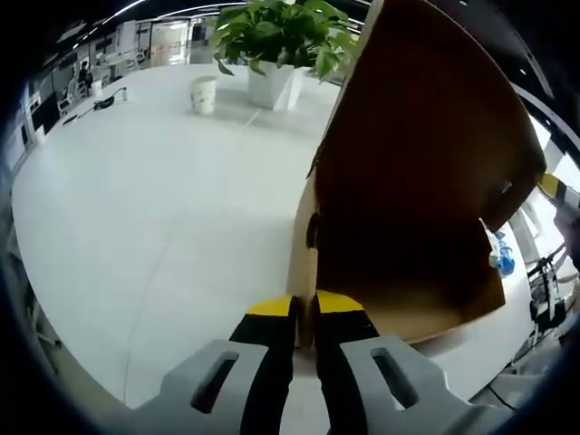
Operator: Give the depth of point (287, 245) relative to the camera.
1) 104 mm
2) 215 mm
3) 50 mm
4) 24 mm
Robot: 2) 215 mm
Operator: What's the camera depth reading for point (227, 230)?
1) 209 mm
2) 562 mm
3) 342 mm
4) 127 mm
Robot: 1) 209 mm
Operator: Which is closer to the camera if you compare point (314, 319) and point (225, 208)?
1) point (314, 319)
2) point (225, 208)
Robot: 1) point (314, 319)
Operator: Tell me the distance from the viewpoint to point (202, 140).
1) 559 mm
2) 303 mm
3) 1030 mm
Robot: 2) 303 mm
Operator: Depth to point (217, 304), please.
1) 44 mm
2) 83 mm
3) 295 mm
4) 157 mm
Robot: 4) 157 mm
Operator: Camera distance of point (270, 297)?
1) 174 mm
2) 316 mm
3) 96 mm
Robot: 1) 174 mm
